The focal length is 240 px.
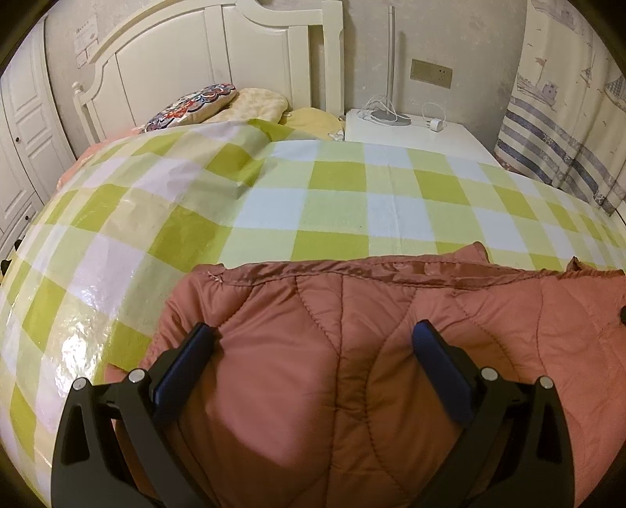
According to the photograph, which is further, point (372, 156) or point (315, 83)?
point (315, 83)

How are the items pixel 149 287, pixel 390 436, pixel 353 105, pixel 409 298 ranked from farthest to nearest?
1. pixel 353 105
2. pixel 149 287
3. pixel 409 298
4. pixel 390 436

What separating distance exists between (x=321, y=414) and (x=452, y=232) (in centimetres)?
18.9

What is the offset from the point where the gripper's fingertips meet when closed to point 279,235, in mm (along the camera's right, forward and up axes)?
(-27, 70, 56)

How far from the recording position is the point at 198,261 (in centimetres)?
18.6

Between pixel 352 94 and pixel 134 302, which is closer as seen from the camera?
pixel 134 302

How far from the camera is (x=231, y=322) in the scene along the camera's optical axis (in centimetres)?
11.1

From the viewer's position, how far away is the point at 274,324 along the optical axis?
0.355ft

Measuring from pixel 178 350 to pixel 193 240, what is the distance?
130 millimetres

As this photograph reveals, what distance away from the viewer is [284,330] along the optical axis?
10.6cm

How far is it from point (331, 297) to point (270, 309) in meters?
0.031

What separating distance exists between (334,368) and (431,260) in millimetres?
89

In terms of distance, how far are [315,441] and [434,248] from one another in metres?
0.169

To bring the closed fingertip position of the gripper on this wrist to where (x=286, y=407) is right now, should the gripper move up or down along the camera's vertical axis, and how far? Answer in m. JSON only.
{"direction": "down", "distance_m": 0.023}

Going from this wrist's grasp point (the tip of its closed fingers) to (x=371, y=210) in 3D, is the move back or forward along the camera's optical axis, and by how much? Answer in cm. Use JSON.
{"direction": "forward", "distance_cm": 8.4}

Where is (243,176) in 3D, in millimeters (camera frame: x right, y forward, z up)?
(-78, 253, 96)

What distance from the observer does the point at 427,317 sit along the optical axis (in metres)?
0.113

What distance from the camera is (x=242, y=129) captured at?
28.0cm

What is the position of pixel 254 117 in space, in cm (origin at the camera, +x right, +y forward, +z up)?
(-18.0, 63.9, 44.9)

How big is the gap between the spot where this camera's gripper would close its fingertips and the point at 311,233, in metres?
0.089

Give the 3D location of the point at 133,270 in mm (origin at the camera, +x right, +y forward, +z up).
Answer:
(-138, 148, -8)

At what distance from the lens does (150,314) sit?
0.144m

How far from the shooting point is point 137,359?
12.5 cm

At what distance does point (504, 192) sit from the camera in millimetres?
231

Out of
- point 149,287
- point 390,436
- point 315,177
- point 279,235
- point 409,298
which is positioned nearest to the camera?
point 390,436

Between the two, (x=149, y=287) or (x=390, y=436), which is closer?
(x=390, y=436)

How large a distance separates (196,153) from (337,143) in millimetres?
184
